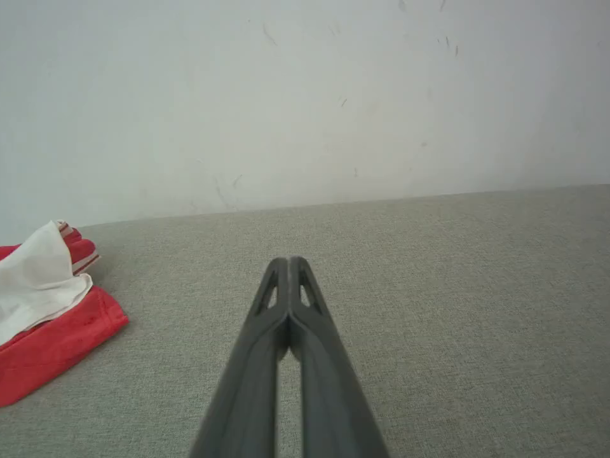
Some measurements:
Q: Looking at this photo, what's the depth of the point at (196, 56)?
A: 0.471 m
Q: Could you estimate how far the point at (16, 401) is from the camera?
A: 0.233 m
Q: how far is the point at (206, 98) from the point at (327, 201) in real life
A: 0.292 m
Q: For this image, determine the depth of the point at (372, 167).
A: 0.607 m
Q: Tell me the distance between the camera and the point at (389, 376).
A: 0.236 m
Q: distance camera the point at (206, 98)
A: 0.507 m
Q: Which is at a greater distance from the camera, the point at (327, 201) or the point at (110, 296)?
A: the point at (327, 201)
